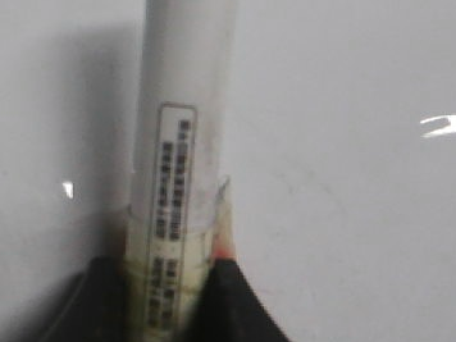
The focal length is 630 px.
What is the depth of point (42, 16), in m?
0.123
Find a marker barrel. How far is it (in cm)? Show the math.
Position in the image: (185, 165)
Endpoints: (130, 186), (218, 194)
Size in the image = sqrt((218 - 130)**2 + (194 - 186)**2) = 88 px
Actual size ~ 1.5 cm
Depth = focal length * actual size / size in the image = 630 * 1.5 / 88 = 10.7 cm
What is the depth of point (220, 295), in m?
0.098
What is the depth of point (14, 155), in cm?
12.3
